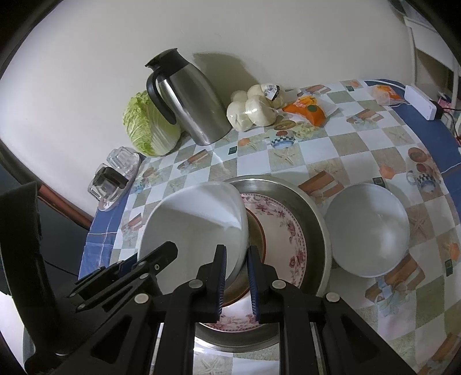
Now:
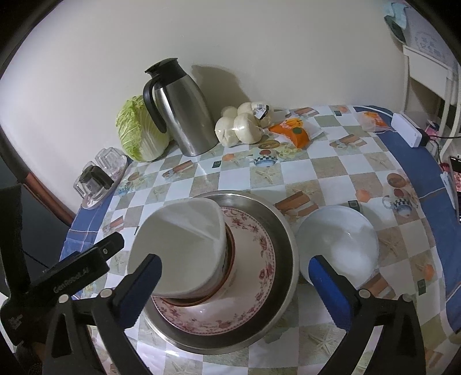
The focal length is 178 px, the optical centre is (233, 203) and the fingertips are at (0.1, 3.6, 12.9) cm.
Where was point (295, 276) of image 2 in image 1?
[328, 261]
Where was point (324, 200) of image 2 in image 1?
[349, 178]
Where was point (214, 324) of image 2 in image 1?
[244, 320]
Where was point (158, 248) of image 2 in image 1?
[172, 238]
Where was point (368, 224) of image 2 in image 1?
[397, 202]
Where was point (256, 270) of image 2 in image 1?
[285, 258]
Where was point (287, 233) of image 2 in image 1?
[316, 215]
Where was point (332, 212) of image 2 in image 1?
[360, 190]
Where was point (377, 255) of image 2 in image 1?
[407, 234]
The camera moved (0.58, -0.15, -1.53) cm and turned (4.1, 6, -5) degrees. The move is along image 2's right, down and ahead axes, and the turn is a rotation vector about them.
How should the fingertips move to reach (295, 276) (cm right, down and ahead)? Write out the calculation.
In image 1: (328, 261)
Lens distortion: too large to triangulate
Depth ≈ 16.9 cm
Right of the camera ≈ 6.5 cm
Down from the camera ≈ 7.7 cm
From the fingertips = (right, down, depth) - fingertips = (6.5, 7.7, 16.9) - (0.1, 3.6, 12.9) = (6.4, 4.1, 4.0) cm
Between the fingers? no
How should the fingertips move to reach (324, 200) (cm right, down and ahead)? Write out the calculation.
In image 1: (349, 178)
Lens distortion: too large to triangulate
Depth ≈ 27.7 cm
Right of the camera ≈ 15.7 cm
Down from the camera ≈ -0.6 cm
From the fingertips = (right, down, depth) - fingertips = (15.7, -0.6, 27.7) - (0.1, 3.6, 12.9) = (15.6, -4.2, 14.8) cm
Between the fingers? no
